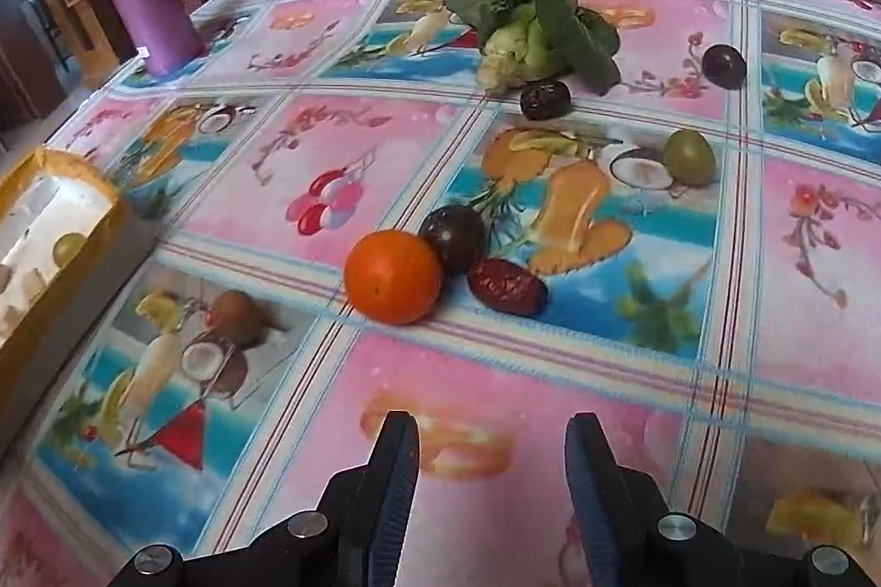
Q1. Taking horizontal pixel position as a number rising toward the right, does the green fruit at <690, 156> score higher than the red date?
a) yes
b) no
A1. a)

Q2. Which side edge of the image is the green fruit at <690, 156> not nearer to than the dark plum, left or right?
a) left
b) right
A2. a)

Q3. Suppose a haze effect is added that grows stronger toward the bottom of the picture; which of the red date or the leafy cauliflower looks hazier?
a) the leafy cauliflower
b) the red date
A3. b)

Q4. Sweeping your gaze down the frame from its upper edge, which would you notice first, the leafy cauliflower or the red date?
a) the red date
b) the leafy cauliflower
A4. b)

